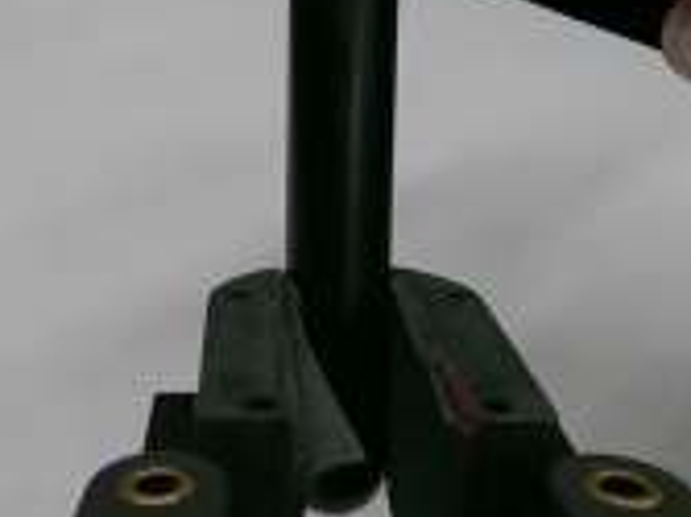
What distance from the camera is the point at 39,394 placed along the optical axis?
205mm

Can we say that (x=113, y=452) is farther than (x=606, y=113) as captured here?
No

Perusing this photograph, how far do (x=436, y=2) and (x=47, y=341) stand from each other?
12.79 inches

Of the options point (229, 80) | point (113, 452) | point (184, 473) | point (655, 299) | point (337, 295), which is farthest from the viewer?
point (229, 80)

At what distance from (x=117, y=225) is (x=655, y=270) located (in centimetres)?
17.6

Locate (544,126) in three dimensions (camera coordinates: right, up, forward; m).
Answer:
(0.080, 0.053, 0.381)

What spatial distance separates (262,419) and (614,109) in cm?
37.2

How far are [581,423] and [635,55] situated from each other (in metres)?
0.284

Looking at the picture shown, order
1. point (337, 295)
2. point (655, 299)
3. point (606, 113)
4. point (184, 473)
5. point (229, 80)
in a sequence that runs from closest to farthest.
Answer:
point (184, 473), point (337, 295), point (655, 299), point (229, 80), point (606, 113)

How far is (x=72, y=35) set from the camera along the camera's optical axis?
364 mm

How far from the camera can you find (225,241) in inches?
10.63

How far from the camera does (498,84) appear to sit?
40.6cm

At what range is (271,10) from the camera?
0.426m

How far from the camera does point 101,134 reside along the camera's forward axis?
30.5 centimetres

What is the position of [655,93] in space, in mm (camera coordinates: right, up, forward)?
(141, 75, 435)

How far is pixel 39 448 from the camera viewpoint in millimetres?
193

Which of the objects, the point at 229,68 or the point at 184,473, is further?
the point at 229,68

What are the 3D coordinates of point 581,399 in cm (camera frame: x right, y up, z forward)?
(6.2, -3.8, 24.7)

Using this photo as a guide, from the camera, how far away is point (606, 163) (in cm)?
36.5

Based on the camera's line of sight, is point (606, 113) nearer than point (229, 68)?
No

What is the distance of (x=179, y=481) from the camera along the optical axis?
0.068m

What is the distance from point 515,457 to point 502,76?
1.185 feet

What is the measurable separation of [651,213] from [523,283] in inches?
3.25
